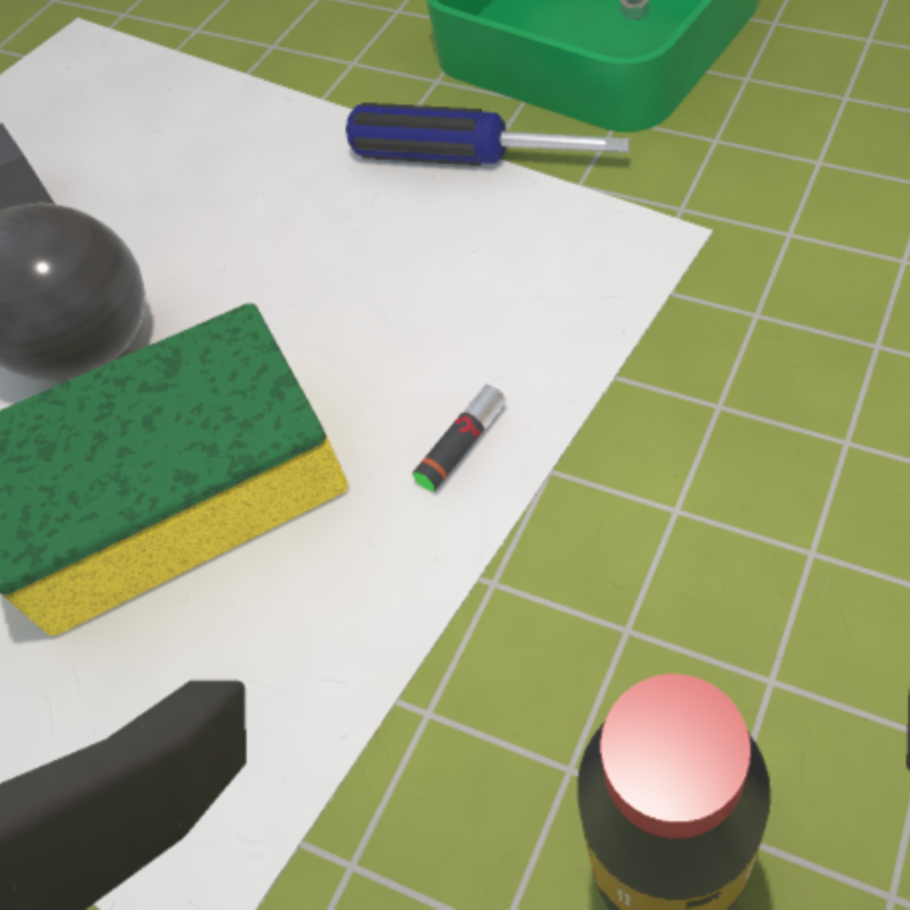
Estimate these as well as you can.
How much more forward travel do the fingers need to be level with the screwdriver at <451, 135> (inches)? Round it. Use a full sentence. Answer: The along-axis distance from the fingertips to the screwdriver at <451, 135> works out to 11 inches.
How much more forward travel do the fingers need to be level with the ball at <46, 291> (inches)? Round it. Use a full sentence. Answer: The along-axis distance from the fingertips to the ball at <46, 291> works out to 7 inches.
How much more forward travel do the fingers need to be level with the sponge at <143, 468> (inches)? Round it. Use a full sentence. Answer: The along-axis distance from the fingertips to the sponge at <143, 468> works out to 6 inches.
How much more forward travel do the fingers need to be level with the battery at <458, 437> (inches)? Round it. Use a full sentence. Answer: The along-axis distance from the fingertips to the battery at <458, 437> works out to 8 inches.
How much more forward travel do the fingers need to be level with the nut at <634, 6> (inches)? Round it. Use a full sentence. Answer: The along-axis distance from the fingertips to the nut at <634, 6> works out to 14 inches.
How much more forward travel do the fingers need to be level with the tray at <593, 24> (inches)? Round it. Use a full sentence. Answer: The along-axis distance from the fingertips to the tray at <593, 24> works out to 14 inches.
In this image, how far are the gripper's fingertips from the bottle at <674, 798> (inches)? Round it. Use a full sentence. Answer: The straight-line distance between the gripper tips and the bottle at <674, 798> is 2 inches.
